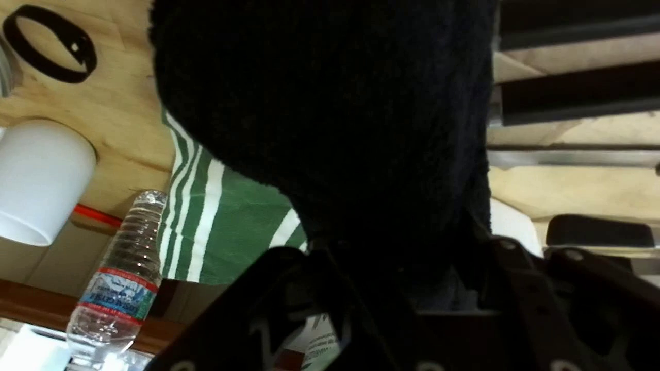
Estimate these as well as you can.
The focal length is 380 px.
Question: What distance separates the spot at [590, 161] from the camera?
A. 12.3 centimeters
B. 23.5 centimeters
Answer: B

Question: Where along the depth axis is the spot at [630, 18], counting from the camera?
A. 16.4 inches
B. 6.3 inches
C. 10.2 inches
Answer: B

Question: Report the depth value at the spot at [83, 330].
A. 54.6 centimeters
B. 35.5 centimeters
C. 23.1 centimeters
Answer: B

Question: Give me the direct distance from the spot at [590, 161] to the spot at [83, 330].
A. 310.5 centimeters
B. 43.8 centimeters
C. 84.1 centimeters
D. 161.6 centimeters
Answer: B

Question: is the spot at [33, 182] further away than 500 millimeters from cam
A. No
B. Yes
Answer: A

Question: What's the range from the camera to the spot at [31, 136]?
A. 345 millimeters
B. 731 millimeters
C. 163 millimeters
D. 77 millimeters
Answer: A

